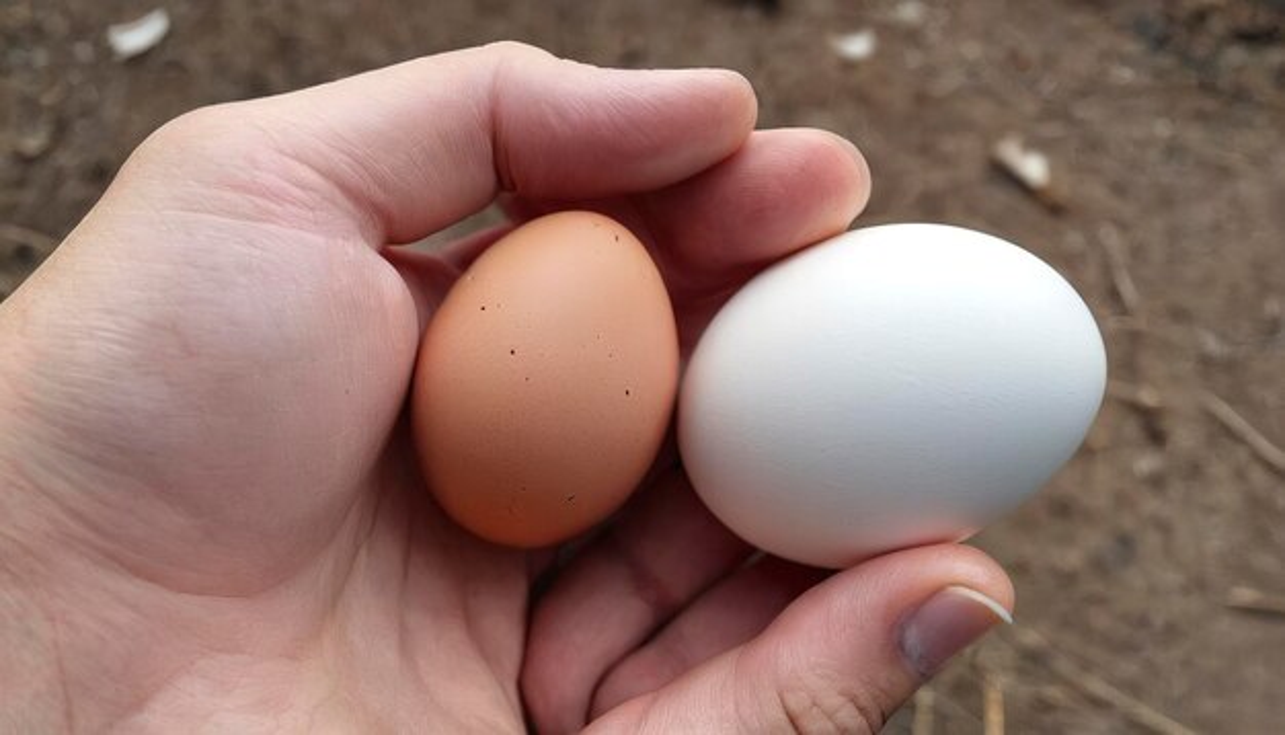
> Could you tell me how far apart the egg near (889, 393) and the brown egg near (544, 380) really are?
Approximately 46 mm.
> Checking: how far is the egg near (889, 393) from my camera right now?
That's 236 mm.
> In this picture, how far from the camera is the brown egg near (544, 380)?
Estimated at 240 mm.
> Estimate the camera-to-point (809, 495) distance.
242 mm from the camera.
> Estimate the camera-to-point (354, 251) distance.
Close to 250 mm.
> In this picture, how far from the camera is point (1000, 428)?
The camera is 236 mm from point (1000, 428).
